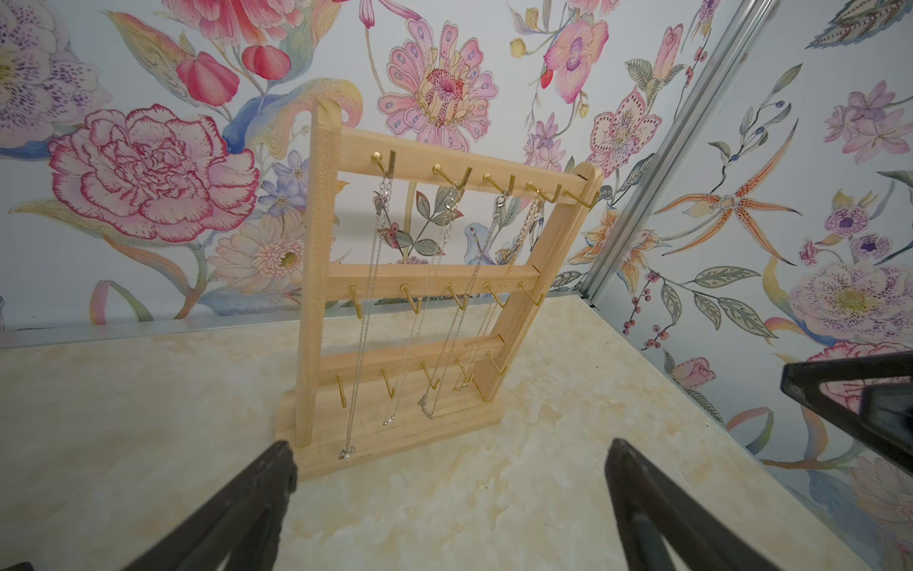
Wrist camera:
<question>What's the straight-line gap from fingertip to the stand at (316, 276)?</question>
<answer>150 millimeters</answer>
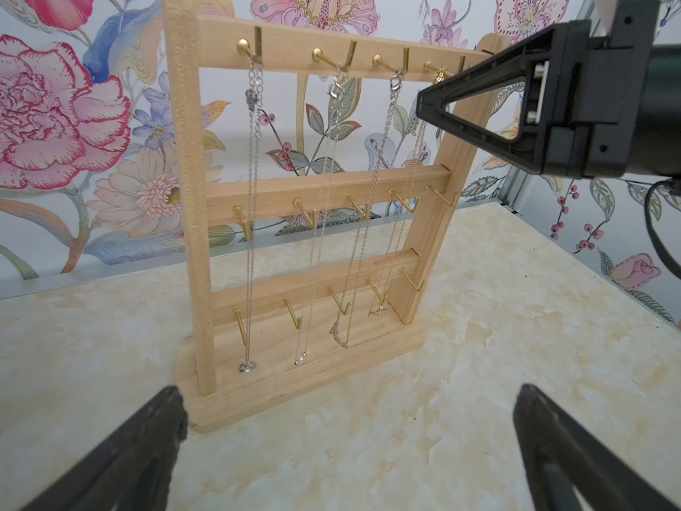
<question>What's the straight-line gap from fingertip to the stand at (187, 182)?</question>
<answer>141 millimeters</answer>
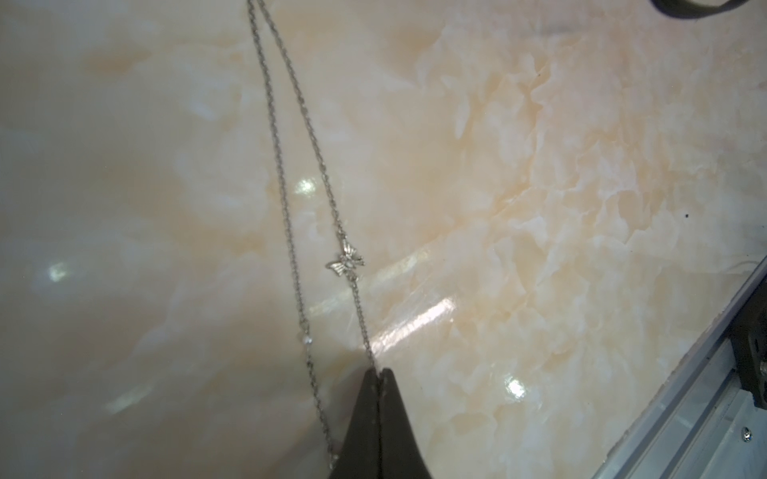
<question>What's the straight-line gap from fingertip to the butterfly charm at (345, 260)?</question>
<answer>43 millimeters</answer>
